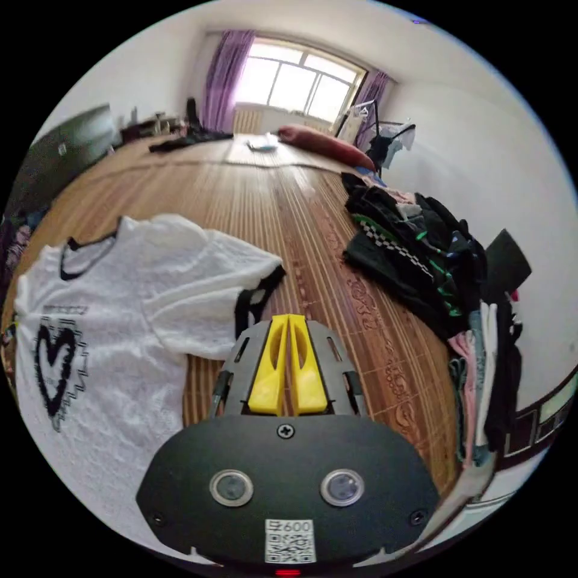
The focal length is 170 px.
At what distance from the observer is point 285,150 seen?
1.157 metres

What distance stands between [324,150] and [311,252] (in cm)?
155.0

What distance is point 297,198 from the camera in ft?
2.313

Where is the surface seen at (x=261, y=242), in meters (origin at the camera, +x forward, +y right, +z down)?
(0.502, -0.086, -0.163)

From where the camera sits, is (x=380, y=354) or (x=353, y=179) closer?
(x=380, y=354)

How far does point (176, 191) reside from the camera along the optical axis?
558 millimetres

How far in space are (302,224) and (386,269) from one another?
1.128 ft

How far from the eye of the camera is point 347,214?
0.733 metres

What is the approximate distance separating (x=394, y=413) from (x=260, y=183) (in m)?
1.015

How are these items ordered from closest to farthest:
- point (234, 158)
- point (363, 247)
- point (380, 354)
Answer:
point (380, 354) → point (363, 247) → point (234, 158)

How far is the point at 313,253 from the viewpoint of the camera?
0.535 m

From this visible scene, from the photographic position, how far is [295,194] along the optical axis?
73.0 centimetres

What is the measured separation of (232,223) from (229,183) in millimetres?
326

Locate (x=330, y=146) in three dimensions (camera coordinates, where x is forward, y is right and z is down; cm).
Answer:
(129.0, 41.7, -150.9)

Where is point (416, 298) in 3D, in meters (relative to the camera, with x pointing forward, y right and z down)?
(0.514, 0.457, 0.008)

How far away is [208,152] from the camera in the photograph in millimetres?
905

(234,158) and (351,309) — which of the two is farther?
(234,158)

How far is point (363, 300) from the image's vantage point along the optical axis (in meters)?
0.480

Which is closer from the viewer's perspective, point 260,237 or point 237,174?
point 260,237

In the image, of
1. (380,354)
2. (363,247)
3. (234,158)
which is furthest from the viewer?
(234,158)

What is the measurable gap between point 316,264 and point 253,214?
11.82 inches

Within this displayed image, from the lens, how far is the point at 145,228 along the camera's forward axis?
424 millimetres

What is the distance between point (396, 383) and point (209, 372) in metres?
0.446
